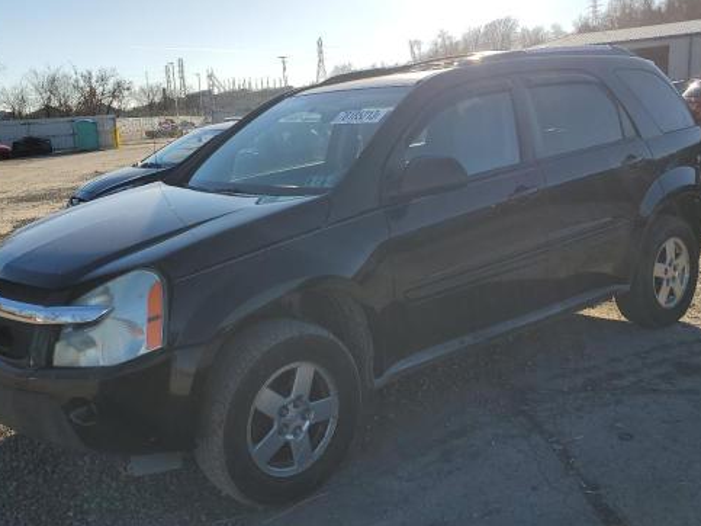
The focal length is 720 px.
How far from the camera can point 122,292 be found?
2.74 meters

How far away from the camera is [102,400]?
8.74ft

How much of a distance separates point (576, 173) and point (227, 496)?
264 centimetres

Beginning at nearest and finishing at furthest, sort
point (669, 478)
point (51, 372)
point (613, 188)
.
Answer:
point (51, 372), point (669, 478), point (613, 188)

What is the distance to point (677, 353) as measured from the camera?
4.63 metres

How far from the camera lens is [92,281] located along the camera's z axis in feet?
9.09

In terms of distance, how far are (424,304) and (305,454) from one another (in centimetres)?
92

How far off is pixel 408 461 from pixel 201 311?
4.31 feet

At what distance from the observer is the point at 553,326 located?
17.1 ft

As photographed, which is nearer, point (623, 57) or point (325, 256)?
point (325, 256)

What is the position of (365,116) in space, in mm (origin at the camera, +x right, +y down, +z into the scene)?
(74, -759, 3773)

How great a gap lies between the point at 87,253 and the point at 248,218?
689 millimetres

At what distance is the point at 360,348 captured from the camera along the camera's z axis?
3.34 meters

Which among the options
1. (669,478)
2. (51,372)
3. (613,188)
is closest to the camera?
(51,372)

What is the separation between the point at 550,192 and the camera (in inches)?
160

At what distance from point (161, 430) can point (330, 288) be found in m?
0.93

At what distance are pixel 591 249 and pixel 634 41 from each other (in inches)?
1640

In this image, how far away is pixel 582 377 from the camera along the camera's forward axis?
14.1ft

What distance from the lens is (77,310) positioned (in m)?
2.72

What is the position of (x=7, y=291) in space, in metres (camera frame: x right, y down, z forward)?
(-1.44, 0.12, 2.98)

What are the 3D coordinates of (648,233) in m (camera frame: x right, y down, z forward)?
(1.92, -0.19, 4.74)

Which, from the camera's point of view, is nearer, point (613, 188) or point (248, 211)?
point (248, 211)

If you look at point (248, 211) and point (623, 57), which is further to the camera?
point (623, 57)
